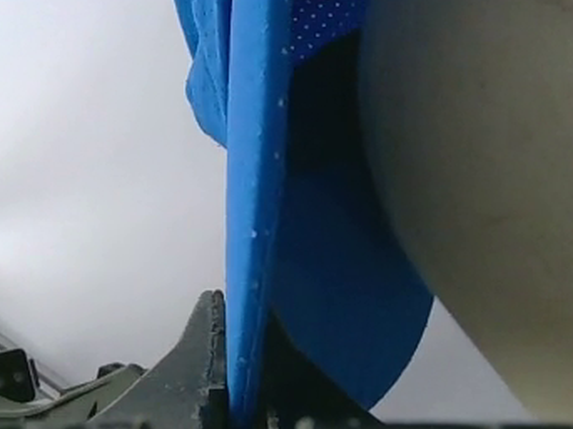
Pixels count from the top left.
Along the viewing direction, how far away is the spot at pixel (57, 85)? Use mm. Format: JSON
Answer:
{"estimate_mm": 652}
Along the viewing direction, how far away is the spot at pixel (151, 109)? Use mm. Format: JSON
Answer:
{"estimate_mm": 626}
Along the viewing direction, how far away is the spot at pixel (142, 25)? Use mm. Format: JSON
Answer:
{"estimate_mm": 595}
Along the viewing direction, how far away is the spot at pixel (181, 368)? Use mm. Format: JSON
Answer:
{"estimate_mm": 97}
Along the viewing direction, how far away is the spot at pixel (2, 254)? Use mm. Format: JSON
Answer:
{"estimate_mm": 771}
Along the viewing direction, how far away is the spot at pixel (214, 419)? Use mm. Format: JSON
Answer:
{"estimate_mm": 80}
